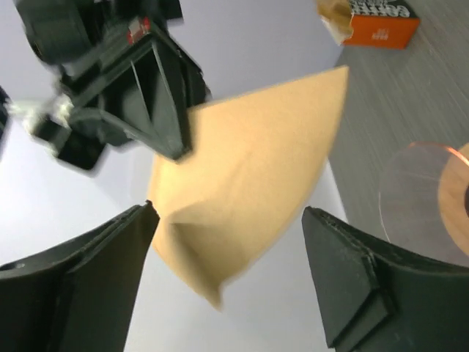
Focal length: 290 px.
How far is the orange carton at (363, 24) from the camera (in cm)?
49.0
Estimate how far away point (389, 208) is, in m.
0.287
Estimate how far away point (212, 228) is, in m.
0.146
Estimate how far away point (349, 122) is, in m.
0.729
